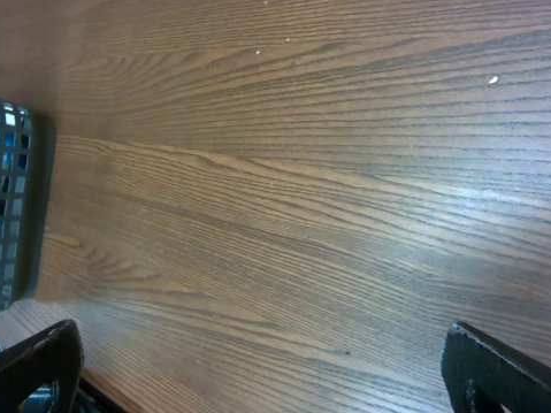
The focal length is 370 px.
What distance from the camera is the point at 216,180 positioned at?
0.431 meters

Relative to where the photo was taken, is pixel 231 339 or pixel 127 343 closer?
pixel 231 339

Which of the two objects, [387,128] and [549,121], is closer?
[549,121]

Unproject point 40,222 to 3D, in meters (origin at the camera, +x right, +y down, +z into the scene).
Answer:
(-0.410, 0.028, 0.631)

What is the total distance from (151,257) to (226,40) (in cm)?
28.6

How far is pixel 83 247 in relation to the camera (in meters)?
0.571

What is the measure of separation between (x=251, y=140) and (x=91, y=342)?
404 millimetres

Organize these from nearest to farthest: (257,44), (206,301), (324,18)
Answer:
(324,18)
(257,44)
(206,301)

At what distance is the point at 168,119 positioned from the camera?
475 mm

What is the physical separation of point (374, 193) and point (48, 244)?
56.8 centimetres

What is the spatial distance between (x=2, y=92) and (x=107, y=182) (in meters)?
0.420

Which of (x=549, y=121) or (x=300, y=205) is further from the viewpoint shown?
(x=300, y=205)

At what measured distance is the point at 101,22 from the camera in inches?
22.02

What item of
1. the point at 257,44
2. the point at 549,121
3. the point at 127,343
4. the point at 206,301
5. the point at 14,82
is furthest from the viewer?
the point at 14,82

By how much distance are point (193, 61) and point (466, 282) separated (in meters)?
0.379

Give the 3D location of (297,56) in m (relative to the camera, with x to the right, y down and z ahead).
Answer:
(0.022, -0.152, 0.378)

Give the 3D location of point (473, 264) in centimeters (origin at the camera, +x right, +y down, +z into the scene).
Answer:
(15.3, 4.4, 29.4)

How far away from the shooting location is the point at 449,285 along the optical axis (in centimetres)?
30.2

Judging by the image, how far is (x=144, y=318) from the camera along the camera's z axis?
49.2cm

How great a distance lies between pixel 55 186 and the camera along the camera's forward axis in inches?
24.33

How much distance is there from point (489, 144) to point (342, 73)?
14.2 centimetres

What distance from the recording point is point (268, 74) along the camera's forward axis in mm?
396

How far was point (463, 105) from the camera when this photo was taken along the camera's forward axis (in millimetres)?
299
